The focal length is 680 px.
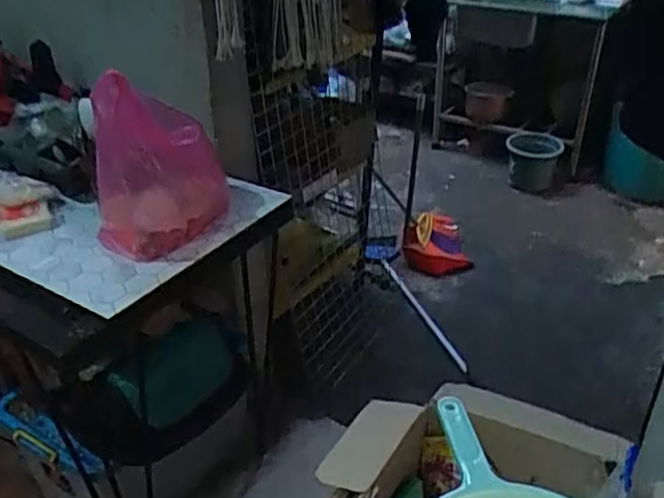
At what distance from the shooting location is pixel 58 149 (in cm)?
131.9

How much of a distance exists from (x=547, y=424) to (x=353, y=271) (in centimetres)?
141.0

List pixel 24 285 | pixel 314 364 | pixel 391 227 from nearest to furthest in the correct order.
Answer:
pixel 24 285 → pixel 314 364 → pixel 391 227

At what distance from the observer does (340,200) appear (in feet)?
7.743

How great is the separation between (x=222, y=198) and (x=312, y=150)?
0.660 metres

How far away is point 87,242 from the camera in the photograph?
1.289m

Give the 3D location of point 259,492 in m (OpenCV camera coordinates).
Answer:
(-0.194, 0.655, 1.826)

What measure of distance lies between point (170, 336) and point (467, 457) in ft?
2.987

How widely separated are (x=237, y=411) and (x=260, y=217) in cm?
55.1

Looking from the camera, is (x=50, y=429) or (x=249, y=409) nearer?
(x=50, y=429)

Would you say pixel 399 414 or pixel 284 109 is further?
pixel 284 109

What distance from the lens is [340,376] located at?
209.6 cm

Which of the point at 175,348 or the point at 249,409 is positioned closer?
the point at 175,348

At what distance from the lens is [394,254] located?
2631 millimetres

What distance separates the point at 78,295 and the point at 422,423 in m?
0.622

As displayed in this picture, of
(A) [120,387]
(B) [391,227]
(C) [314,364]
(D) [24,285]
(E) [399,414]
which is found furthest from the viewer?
(B) [391,227]

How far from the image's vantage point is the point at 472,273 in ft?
8.529

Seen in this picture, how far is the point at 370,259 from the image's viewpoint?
2.527m

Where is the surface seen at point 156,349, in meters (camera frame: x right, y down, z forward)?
(-0.341, 0.194, 1.317)

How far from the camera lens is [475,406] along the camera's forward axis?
3.528 ft

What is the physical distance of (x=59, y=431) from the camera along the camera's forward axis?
1410 millimetres

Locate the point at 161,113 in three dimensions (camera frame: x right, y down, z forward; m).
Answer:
(-0.267, -0.212, 1.062)

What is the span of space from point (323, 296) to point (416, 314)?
576mm
